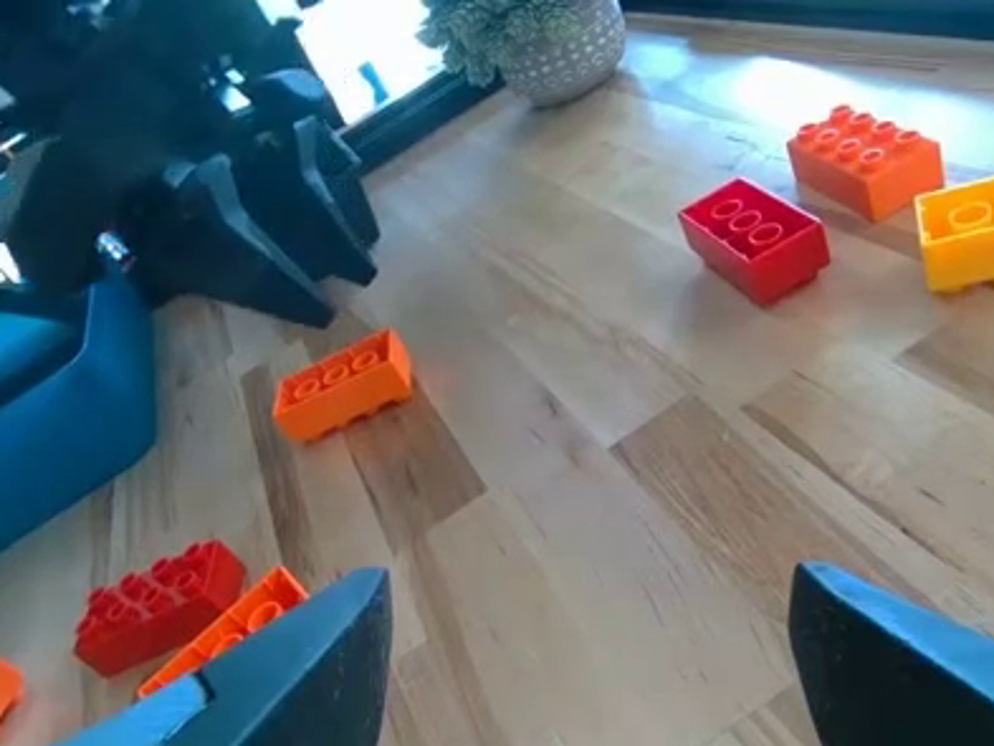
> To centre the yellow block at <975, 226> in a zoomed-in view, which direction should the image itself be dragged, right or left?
Left.
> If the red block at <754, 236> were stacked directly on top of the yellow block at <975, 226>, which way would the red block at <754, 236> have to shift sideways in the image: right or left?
Right.
